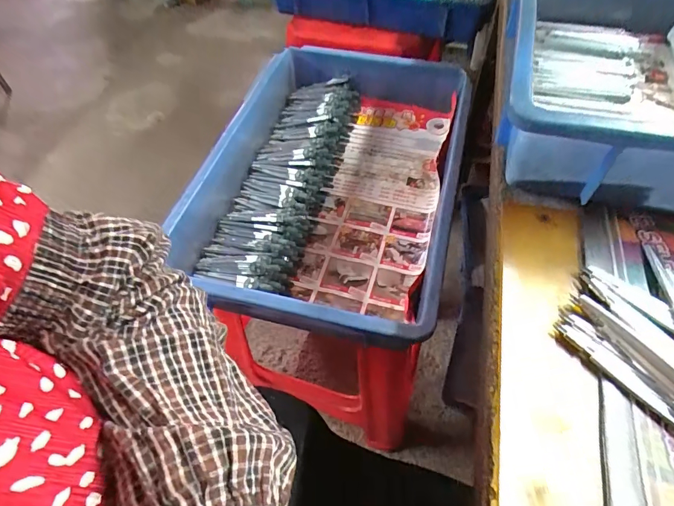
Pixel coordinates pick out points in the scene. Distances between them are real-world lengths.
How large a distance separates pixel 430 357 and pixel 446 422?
0.437ft

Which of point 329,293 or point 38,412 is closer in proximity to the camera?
point 38,412

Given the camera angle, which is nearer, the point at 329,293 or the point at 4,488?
the point at 4,488

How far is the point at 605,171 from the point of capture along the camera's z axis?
0.944 ft

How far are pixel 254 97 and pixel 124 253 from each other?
1.479 feet

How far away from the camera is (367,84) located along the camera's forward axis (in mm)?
609

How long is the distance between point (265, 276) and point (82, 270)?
0.719 feet

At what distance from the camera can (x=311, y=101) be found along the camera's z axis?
0.618 m

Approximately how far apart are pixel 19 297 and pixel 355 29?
698 millimetres

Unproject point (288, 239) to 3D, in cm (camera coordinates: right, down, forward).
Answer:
(-5.5, -1.5, 46.7)

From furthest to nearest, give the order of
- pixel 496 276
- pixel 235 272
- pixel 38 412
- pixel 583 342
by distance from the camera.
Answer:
pixel 235 272, pixel 496 276, pixel 583 342, pixel 38 412

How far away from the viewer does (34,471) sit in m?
0.169

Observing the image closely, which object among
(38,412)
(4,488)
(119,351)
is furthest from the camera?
(119,351)

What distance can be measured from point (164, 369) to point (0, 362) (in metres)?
0.073

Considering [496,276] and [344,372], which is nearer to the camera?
[496,276]

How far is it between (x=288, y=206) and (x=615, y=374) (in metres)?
0.364

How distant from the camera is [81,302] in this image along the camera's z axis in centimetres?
23.5

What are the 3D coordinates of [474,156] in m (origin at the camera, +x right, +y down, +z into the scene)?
(0.314, -0.220, 0.957)

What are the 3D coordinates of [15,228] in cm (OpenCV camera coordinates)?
(-15.7, -1.2, 20.5)

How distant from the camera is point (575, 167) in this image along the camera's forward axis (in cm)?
29.2

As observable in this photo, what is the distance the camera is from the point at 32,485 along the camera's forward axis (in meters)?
0.166

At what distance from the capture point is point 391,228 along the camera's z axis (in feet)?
1.700

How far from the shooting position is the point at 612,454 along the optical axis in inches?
8.56
